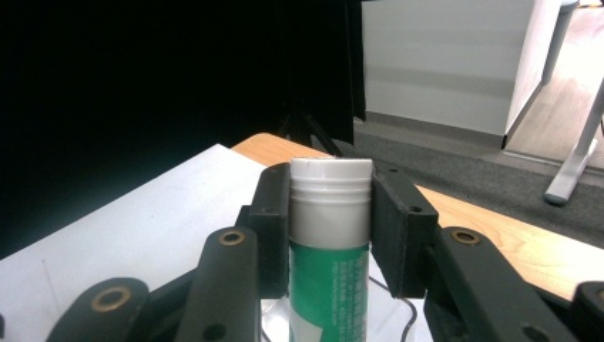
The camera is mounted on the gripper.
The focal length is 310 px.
> How far into the scene is the point at (90, 39), counting from the camera?
2.6 feet
> Could you estimate how far the point at (373, 76) is from the camera?
5.8 feet
> Compare the depth of the point at (523, 109) and the point at (237, 36); which is closer to the camera?
the point at (237, 36)
